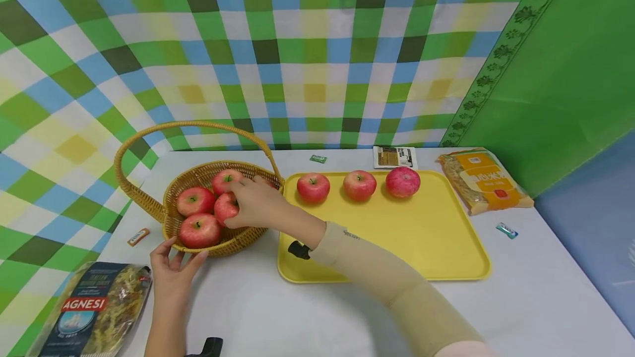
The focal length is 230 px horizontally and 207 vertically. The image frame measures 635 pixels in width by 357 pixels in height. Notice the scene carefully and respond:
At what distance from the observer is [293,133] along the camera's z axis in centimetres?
70.0

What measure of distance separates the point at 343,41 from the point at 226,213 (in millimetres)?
444

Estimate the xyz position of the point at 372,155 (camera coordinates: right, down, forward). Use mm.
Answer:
(180, -80, 709)

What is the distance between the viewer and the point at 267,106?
0.620 metres

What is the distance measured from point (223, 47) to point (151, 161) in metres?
0.412

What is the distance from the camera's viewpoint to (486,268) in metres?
0.465

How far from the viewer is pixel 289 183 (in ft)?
1.983

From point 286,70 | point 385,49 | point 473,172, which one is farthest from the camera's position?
point 473,172

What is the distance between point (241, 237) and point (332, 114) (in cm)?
41.4

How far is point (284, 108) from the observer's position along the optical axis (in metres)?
0.622

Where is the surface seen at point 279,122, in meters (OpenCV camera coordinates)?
(-0.097, -0.181, 0.663)

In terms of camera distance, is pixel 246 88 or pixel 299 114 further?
pixel 299 114

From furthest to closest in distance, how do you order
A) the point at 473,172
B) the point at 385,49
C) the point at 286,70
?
the point at 473,172, the point at 286,70, the point at 385,49

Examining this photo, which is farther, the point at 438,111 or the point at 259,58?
the point at 438,111

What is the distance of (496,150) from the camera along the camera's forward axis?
27.16 inches

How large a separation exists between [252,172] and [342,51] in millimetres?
367

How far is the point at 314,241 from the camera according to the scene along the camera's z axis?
35.7cm

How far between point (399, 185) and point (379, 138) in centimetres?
22.3

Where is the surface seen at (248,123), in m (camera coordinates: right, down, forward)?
(-0.186, -0.179, 0.665)

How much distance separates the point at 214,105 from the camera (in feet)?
2.040

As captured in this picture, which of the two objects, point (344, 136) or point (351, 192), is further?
point (344, 136)

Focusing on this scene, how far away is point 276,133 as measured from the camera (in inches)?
27.53

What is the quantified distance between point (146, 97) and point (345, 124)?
1.699 feet
